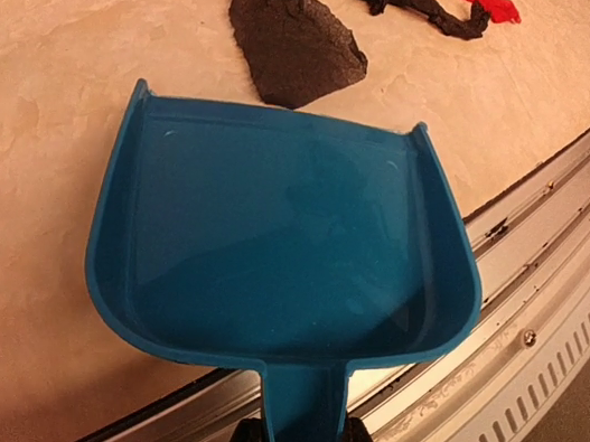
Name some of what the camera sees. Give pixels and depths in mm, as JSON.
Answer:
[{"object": "dustpan", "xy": [282, 238], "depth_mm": 128}, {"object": "black scrap", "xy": [293, 37], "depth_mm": 194}]

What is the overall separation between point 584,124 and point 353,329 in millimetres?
291

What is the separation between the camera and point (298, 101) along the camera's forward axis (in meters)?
0.186

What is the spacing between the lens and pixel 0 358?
12.6 centimetres

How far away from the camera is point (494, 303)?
0.193 meters

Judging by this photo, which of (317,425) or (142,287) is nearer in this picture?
(317,425)

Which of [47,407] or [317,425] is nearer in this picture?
[317,425]

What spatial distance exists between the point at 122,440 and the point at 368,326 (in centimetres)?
10.9

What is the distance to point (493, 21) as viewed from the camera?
0.255 metres

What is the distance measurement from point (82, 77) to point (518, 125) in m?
0.262

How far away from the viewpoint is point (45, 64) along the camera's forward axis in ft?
0.525

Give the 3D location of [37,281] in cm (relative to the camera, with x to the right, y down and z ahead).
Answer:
(-10.7, 2.4, 13.9)

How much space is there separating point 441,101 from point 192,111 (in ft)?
0.482

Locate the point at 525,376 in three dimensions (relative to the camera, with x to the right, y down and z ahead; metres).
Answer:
(0.131, 0.087, 0.186)

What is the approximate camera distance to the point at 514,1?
27.7cm

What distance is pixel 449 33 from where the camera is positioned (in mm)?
232

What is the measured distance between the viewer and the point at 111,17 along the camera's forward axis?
175mm

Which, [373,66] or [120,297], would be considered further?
[373,66]
